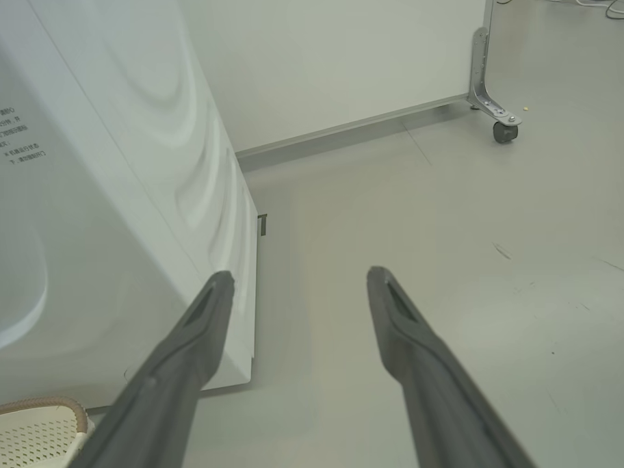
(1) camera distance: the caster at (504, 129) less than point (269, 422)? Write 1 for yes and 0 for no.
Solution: 0
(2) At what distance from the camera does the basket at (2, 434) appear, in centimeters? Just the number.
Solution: 44.0
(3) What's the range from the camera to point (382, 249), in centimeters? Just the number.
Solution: 67.2
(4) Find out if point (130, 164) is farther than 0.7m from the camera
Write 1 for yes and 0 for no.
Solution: 0
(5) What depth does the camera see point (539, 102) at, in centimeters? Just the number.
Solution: 94.1
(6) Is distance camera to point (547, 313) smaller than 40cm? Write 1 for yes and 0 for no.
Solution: 0
